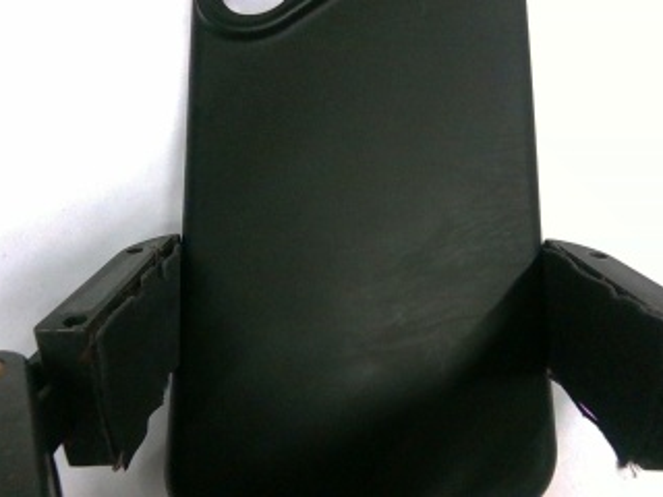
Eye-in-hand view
Measured from the camera, the surface at (x=309, y=152) is 9.4 cm away.
The depth at the case at pixel (x=355, y=187) is 9.3 cm.
The surface at (x=342, y=71) sits 9.7 cm from the camera.
The surface at (x=338, y=388) has a depth from the camera of 8.8 cm.
The surface at (x=208, y=415) sits deeper in the scene than the surface at (x=73, y=404), by 2.6 cm.
The camera is separated from the surface at (x=36, y=201) by 10.2 cm.
The surface at (x=272, y=90) sits 9.6 cm from the camera.
